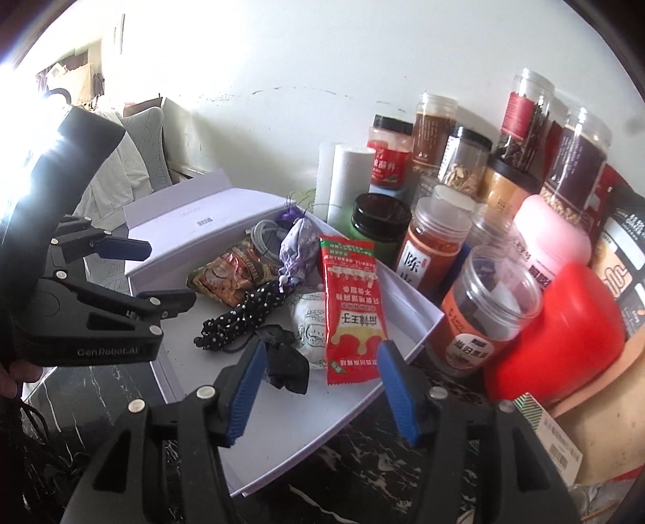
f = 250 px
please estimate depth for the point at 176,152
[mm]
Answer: Depth: 813 mm.
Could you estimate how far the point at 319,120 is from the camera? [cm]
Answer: Looks like 41.0 cm.
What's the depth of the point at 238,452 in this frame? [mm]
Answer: 157 mm, roughly.
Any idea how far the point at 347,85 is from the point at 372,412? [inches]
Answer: Looks like 18.9 in.
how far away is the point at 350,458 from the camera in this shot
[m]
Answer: The depth is 0.165 m.
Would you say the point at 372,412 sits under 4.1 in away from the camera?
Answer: No.
